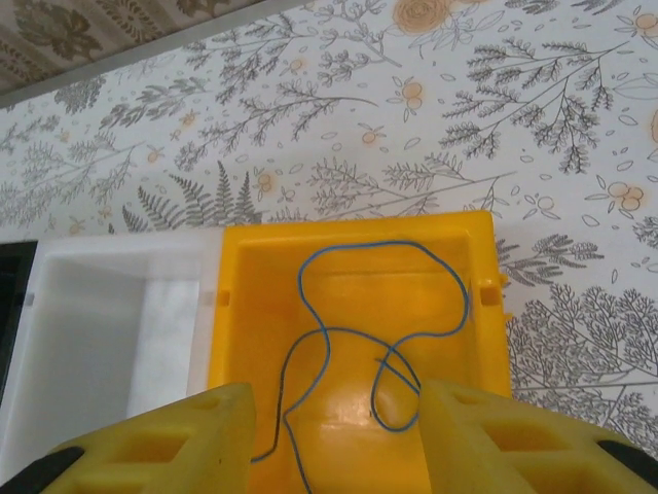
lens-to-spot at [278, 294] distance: 8.8 inches
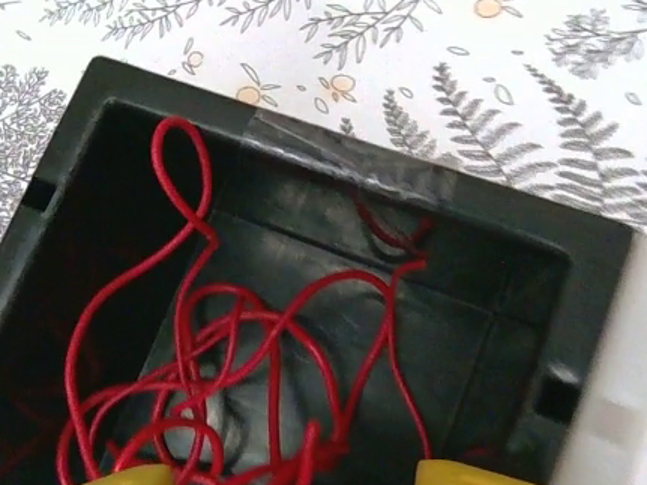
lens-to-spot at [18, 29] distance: 9.1 inches
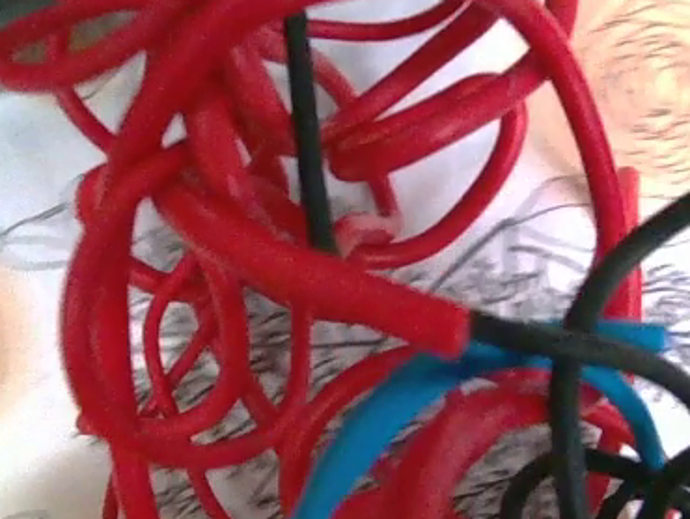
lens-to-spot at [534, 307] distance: 3.8 inches
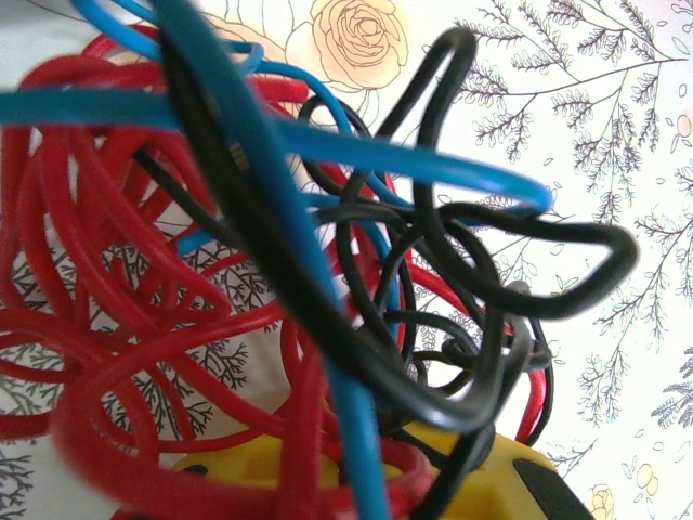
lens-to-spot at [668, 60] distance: 6.2 inches
